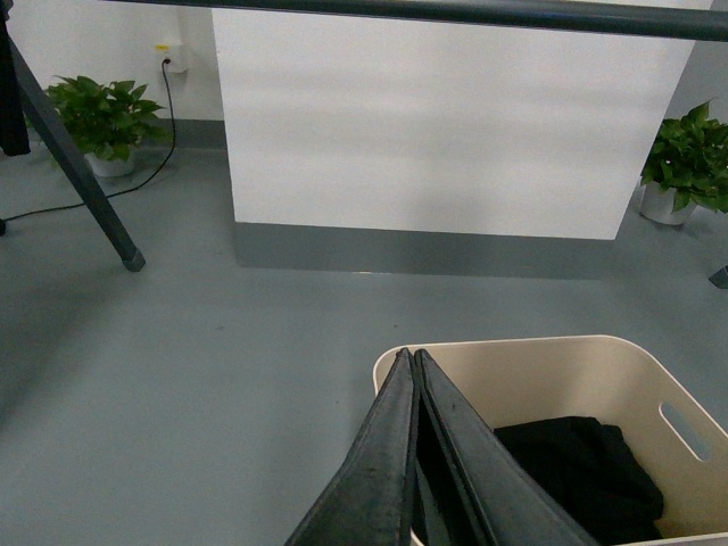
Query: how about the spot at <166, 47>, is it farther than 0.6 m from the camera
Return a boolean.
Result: True
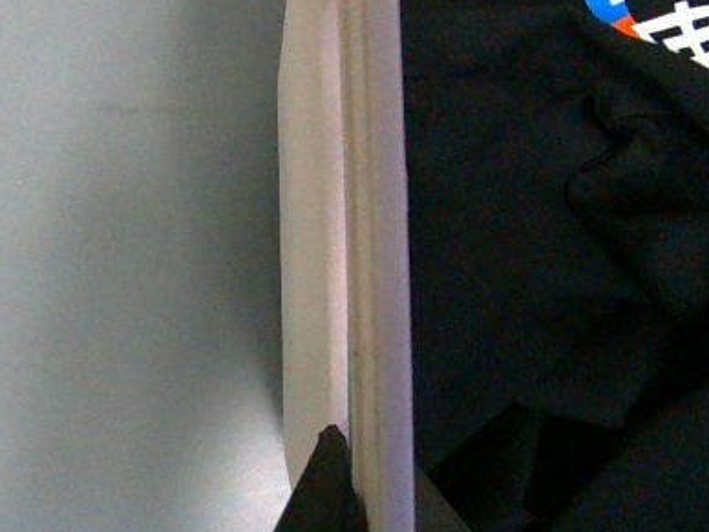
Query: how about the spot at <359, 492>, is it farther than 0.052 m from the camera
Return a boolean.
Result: True
